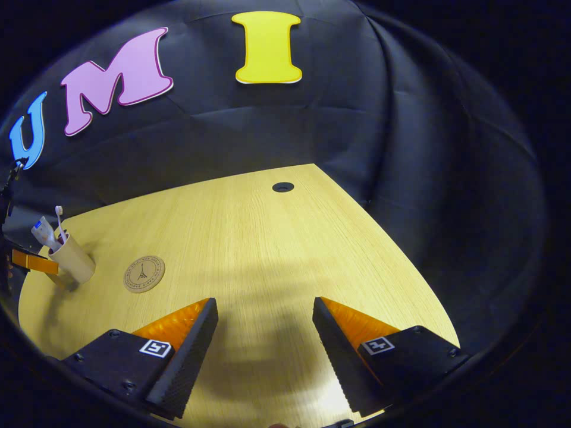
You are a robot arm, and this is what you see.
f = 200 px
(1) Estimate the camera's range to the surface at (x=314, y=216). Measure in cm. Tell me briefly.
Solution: Roughly 35.6 cm from the viewpoint.
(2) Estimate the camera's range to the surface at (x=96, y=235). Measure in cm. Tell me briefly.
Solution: Roughly 32.8 cm from the viewpoint.
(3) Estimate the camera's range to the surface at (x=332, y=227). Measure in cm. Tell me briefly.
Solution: Roughly 32.4 cm from the viewpoint.
